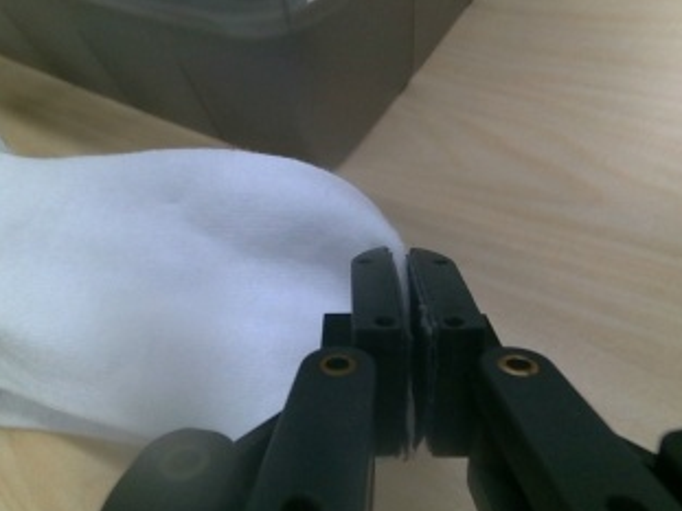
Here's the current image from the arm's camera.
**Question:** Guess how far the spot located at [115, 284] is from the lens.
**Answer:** Its depth is about 14 cm.

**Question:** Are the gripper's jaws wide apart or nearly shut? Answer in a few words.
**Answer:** Nearly shut

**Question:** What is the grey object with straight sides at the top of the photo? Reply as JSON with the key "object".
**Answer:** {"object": "plastic bin"}

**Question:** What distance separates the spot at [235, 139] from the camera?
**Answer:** Its depth is about 21 cm.

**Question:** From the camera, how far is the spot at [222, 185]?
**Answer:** 13 cm from the camera.

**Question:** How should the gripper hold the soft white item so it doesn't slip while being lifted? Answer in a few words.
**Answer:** Pinch it firmly, lift slowly

